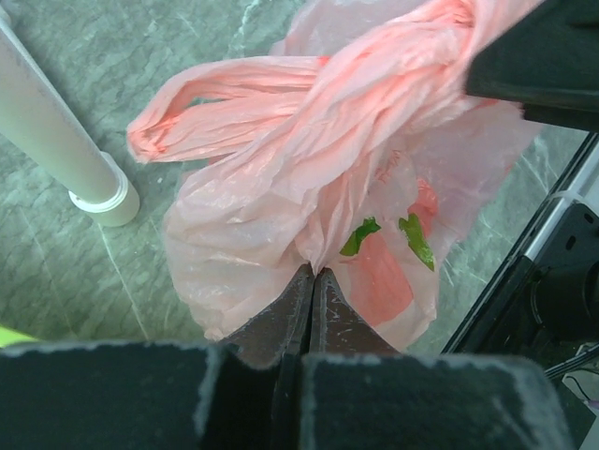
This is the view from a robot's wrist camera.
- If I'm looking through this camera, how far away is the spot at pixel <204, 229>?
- 14.3 cm
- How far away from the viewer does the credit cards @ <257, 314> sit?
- Can't see any credit cards
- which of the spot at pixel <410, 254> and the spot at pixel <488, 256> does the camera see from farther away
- The spot at pixel <488, 256>
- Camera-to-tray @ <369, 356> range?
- No tray in view
